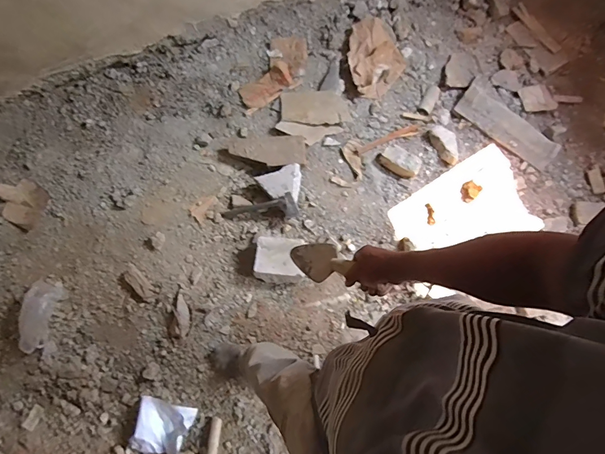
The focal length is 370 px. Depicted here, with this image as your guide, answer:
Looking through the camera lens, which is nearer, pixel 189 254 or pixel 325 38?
pixel 189 254

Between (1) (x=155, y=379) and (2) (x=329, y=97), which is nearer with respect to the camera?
(1) (x=155, y=379)

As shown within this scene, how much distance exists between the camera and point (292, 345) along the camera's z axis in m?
1.252

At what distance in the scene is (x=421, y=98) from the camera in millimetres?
1442

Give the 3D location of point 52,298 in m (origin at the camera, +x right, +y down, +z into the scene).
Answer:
(-0.856, 0.243, 1.266)

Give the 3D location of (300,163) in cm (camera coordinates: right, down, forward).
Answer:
(-0.7, -22.4, 130.9)

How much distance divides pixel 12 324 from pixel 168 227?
2.043ft

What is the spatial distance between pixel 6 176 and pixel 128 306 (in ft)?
2.233

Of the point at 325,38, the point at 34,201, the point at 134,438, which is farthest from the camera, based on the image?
the point at 325,38

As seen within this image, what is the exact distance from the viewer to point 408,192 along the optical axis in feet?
4.386

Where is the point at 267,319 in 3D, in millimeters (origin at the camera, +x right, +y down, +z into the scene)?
(-120, 313, 1264)

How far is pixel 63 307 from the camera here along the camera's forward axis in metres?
1.273

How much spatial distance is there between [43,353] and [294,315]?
0.838 meters

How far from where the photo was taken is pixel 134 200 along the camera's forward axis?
52.56 inches

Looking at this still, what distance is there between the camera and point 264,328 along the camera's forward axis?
1.259m

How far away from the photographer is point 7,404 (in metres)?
1.224

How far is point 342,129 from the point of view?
1.381m

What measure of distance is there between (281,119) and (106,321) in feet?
3.102

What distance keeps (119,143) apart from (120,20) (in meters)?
0.419

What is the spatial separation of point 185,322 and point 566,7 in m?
1.934

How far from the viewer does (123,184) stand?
1346 mm

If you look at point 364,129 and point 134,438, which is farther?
point 364,129

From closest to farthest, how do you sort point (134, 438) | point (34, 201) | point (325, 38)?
point (134, 438)
point (34, 201)
point (325, 38)
